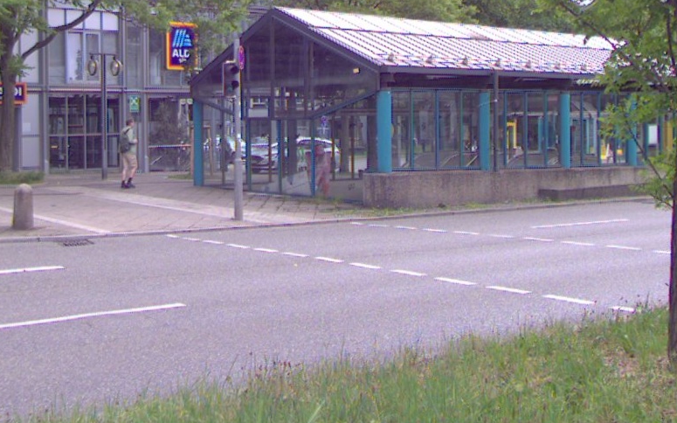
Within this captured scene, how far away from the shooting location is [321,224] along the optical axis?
594 inches

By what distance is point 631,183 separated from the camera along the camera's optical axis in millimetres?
4808

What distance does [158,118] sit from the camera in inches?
1498

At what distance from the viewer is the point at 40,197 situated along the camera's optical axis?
18178 millimetres

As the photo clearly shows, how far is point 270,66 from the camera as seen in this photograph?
25084mm

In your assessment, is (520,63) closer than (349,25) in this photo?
No

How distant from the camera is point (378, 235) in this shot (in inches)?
521

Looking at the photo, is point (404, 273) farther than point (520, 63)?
No

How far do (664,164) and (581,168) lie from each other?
20.3 metres

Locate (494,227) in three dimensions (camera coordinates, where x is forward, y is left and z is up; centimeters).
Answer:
(1449, -247, -23)

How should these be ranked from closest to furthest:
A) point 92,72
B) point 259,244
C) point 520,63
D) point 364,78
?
point 259,244, point 364,78, point 520,63, point 92,72

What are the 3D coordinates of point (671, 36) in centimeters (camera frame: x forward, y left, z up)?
(455, -166, 86)

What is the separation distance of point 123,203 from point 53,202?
1450 mm

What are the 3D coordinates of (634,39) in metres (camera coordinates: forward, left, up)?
(4.88, -1.59, 0.91)

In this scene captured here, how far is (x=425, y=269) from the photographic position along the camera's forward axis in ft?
31.6

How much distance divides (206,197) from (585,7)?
14.8m

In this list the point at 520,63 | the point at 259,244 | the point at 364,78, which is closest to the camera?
the point at 259,244

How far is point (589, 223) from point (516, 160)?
7.70m

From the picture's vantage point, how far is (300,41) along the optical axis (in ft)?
66.4

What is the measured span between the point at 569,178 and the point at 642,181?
1946cm

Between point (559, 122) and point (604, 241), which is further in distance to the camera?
point (559, 122)

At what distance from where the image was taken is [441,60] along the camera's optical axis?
66.8ft

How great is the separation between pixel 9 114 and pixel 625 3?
28.5m
